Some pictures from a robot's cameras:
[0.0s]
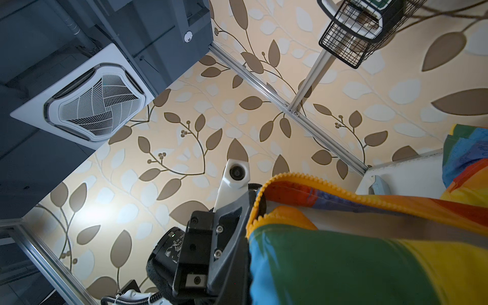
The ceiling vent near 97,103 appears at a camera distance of 1.76 meters.
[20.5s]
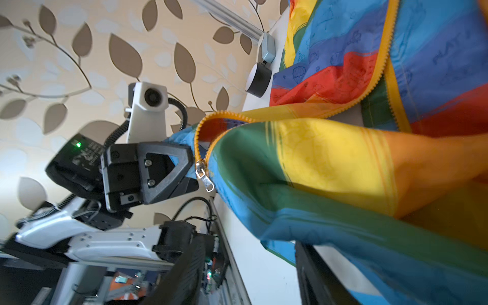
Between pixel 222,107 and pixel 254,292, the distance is 0.65 meters.
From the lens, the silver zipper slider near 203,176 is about 0.15 meters away.
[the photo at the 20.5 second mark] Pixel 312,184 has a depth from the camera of 0.10 meters.
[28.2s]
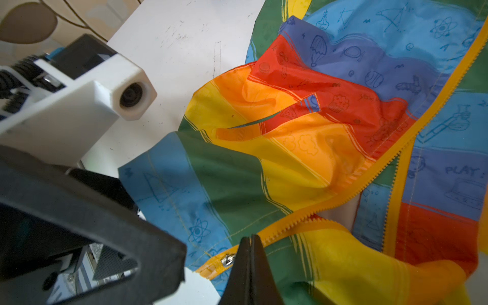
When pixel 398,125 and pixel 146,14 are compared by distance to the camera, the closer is pixel 398,125.
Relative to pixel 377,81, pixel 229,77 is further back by 0.04 meters.
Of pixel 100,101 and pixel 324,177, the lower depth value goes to pixel 100,101.
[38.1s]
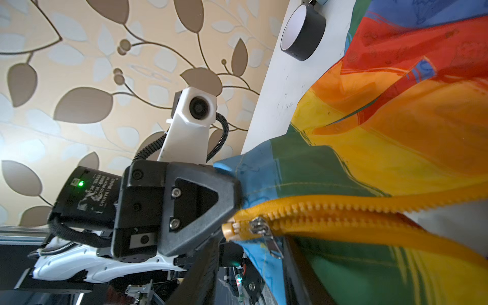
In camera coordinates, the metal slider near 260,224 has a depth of 0.09 meters.
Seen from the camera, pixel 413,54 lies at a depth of 0.16 meters.
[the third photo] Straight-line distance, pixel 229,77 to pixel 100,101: 0.16 meters.
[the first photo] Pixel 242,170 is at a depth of 0.26 meters.
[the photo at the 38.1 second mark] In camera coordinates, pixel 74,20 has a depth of 0.44 meters.
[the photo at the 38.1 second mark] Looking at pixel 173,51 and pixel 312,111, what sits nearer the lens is pixel 312,111.
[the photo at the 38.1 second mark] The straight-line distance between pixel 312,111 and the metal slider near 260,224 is 0.21 meters.
